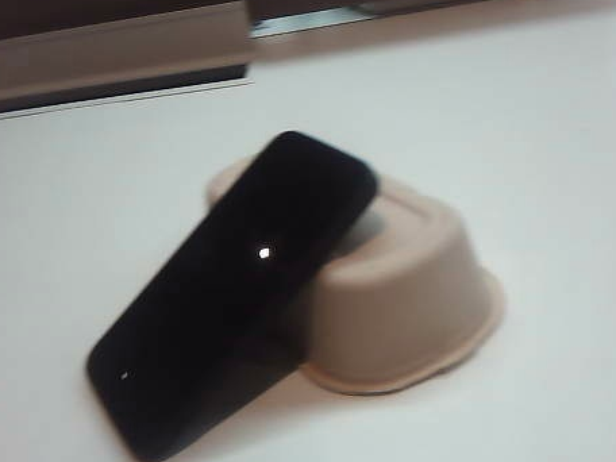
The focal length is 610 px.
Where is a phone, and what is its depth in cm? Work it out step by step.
Position in the image: (169, 372)
Endpoints: (123, 437), (359, 160)
Span in pixels = sqrt((359 - 123)^2 + (437 - 160)^2) = 364 px
Physical span: about 16.4 cm
Distance = focal length * physical span / span in pixels = 610 * 16.4 / 364 = 27.5 cm
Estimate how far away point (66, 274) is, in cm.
39.7
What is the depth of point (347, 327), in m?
0.273
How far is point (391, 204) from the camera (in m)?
0.312
